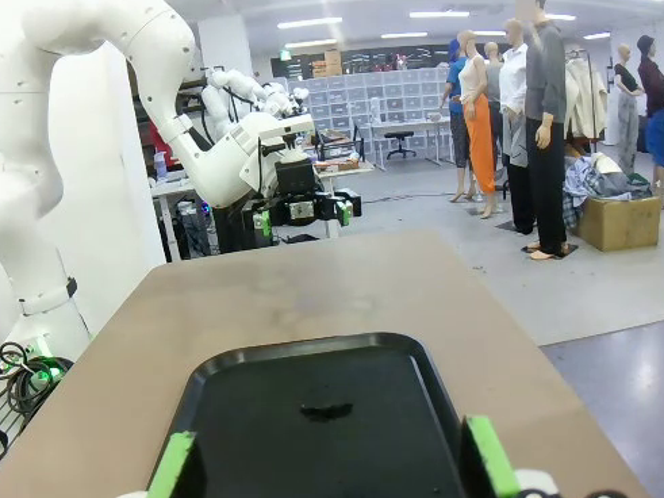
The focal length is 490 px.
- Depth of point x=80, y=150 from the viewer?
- 165.3 centimetres.
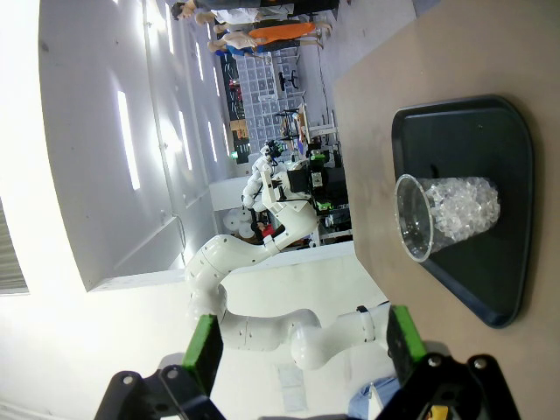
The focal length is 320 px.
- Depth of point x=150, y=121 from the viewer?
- 376.3 centimetres.
